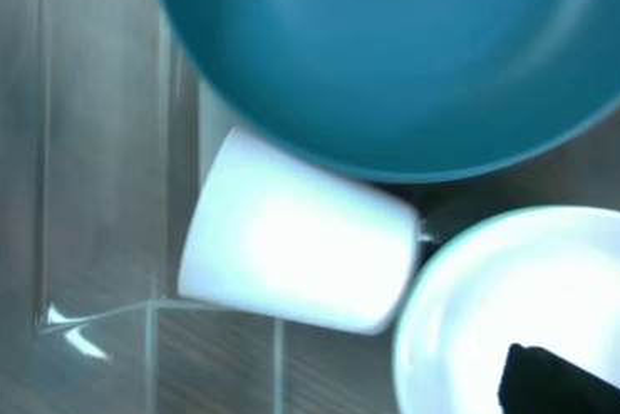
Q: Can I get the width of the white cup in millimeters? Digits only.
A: 59
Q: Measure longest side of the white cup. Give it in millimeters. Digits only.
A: 84
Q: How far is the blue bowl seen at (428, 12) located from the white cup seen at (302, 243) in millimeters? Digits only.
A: 118
